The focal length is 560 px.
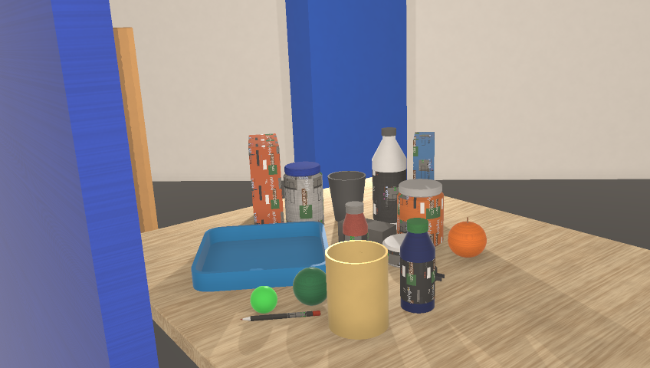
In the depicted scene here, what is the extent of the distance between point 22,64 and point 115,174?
0.296 feet

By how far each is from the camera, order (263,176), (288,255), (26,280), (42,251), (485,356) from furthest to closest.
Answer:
1. (263,176)
2. (288,255)
3. (485,356)
4. (26,280)
5. (42,251)

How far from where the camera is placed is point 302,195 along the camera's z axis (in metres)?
1.114

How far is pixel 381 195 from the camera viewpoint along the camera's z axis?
1.126m

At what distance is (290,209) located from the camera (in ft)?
3.720

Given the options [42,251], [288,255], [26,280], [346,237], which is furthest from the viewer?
[288,255]

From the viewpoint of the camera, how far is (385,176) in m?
1.112

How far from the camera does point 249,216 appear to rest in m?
1.264

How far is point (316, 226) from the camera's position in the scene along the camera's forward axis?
110.7cm

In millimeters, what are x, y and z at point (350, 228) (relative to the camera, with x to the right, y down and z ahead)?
(42, 73, 910)

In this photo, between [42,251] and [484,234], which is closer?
[42,251]

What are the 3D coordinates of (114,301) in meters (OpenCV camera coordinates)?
(-0.086, 0.048, 0.230)

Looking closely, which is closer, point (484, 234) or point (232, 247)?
point (484, 234)

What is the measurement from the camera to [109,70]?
21.2 cm

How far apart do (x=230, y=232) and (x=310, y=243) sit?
0.163 meters

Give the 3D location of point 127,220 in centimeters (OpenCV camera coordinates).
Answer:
(-8.0, 1.5, 22.7)

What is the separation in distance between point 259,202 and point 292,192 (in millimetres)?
70

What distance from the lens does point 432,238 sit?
1.027 meters

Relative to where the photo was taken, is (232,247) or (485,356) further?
(232,247)

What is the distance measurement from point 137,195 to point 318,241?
5.043ft

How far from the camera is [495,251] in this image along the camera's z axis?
1012mm

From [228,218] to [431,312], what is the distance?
598 mm

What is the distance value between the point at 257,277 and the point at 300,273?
0.332 feet
